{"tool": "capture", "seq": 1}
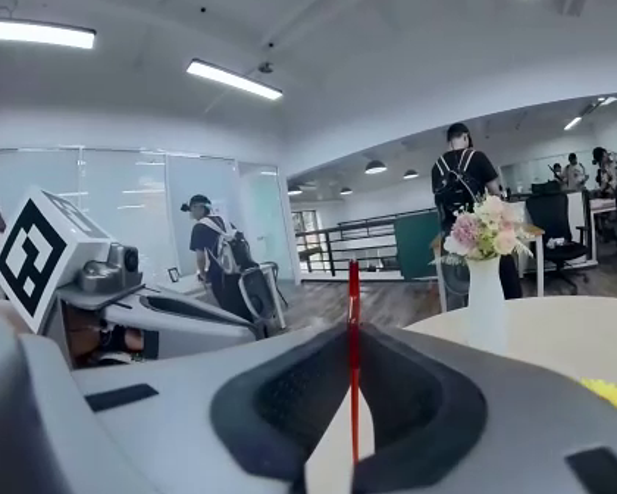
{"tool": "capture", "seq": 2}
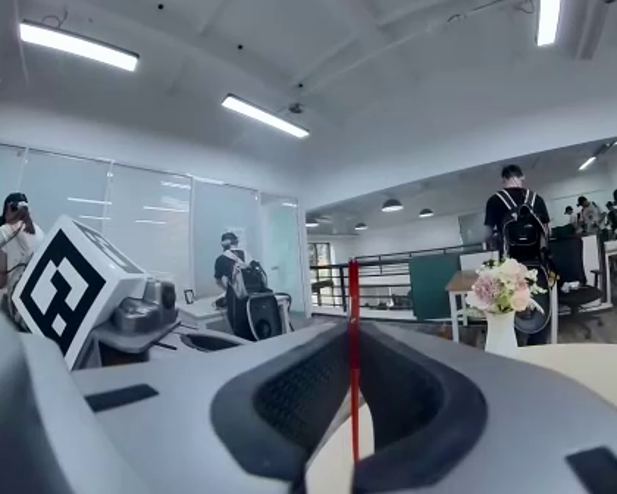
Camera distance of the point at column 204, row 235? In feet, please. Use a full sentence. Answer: The estimated depth of the point at column 204, row 235 from the camera is 9.9 feet.
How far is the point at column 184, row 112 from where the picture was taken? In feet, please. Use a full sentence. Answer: In camera coordinates, the point at column 184, row 112 has a depth of 9.1 feet.
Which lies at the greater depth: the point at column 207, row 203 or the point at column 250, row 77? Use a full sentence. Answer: Comparing how far the point at column 207, row 203 and the point at column 250, row 77 are from the camera, the farther is the point at column 207, row 203.
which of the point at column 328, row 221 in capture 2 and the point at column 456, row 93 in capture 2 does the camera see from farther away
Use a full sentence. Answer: Of the point at column 328, row 221 in capture 2 and the point at column 456, row 93 in capture 2, the more remote from the camera is the point at column 328, row 221 in capture 2.
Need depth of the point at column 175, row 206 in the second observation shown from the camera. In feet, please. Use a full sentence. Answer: The point at column 175, row 206 in the second observation shown lies at roughly 9.1 feet from the camera.
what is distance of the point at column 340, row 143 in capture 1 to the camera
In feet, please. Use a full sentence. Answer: In camera coordinates, the point at column 340, row 143 in capture 1 has a depth of 10.5 feet.
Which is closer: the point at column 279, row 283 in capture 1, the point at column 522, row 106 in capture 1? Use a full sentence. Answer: Of the point at column 279, row 283 in capture 1 and the point at column 522, row 106 in capture 1, the one in front from the camera's view is the point at column 522, row 106 in capture 1.
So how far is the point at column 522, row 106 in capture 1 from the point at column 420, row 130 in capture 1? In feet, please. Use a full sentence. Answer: A straight line from the point at column 522, row 106 in capture 1 to the point at column 420, row 130 in capture 1 would be 4.4 feet long.
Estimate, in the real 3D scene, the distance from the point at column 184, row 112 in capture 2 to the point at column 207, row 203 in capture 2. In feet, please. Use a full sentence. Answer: The straight-line distance between the point at column 184, row 112 in capture 2 and the point at column 207, row 203 in capture 2 is 4.5 feet.
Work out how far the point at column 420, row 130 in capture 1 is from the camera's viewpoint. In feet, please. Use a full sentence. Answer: The point at column 420, row 130 in capture 1 has a depth from the camera of 7.8 feet.
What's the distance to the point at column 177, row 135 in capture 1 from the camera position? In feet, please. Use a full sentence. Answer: Seen from the camera, the point at column 177, row 135 in capture 1 lies at a depth of 8.9 feet.
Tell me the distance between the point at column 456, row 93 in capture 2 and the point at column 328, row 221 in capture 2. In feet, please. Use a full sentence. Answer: In the real scene, the point at column 456, row 93 in capture 2 and the point at column 328, row 221 in capture 2 are separated by 11.7 feet, point to point.
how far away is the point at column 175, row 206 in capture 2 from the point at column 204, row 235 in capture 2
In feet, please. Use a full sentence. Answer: The Euclidean distance from the point at column 204, row 235 in capture 2 to the point at column 175, row 206 in capture 2 measures 1.8 feet.
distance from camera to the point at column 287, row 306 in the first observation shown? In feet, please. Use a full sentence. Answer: From the look of it, the point at column 287, row 306 in the first observation shown is 10.4 feet from the camera.
